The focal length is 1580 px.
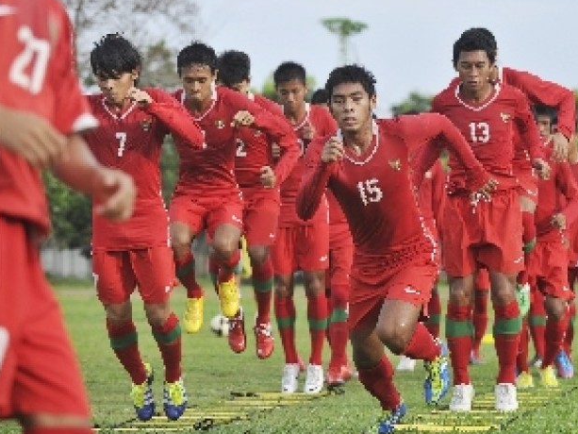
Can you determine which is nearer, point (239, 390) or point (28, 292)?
point (28, 292)

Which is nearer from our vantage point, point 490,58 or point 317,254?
point 490,58

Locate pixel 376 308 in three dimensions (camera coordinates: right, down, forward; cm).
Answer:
(56, 59, 1016)

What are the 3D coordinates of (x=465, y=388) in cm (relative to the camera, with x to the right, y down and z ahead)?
(132, 128, 1183)

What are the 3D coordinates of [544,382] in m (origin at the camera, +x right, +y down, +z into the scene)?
(2.41, 1.56, 14.83)

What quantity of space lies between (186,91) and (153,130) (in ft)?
7.01

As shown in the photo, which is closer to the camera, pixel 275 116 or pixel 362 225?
pixel 362 225

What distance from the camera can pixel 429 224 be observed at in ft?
52.4

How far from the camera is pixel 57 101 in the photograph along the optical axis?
16.8ft

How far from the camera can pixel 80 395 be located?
15.9 feet

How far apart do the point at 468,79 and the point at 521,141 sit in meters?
1.48

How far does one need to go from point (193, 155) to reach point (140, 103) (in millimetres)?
2881

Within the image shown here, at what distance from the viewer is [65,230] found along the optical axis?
5155 centimetres

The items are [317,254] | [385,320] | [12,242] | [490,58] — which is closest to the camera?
[12,242]

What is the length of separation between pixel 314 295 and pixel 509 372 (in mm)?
3633

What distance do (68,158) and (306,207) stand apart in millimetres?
4820

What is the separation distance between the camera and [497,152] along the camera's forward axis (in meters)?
12.7

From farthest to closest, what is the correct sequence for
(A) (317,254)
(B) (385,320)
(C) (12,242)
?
(A) (317,254) → (B) (385,320) → (C) (12,242)

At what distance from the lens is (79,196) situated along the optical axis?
50621mm

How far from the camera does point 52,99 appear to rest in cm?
506

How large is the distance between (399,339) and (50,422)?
5.27 metres

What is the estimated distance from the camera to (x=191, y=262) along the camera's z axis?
1420 centimetres

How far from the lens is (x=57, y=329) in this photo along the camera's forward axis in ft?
16.0
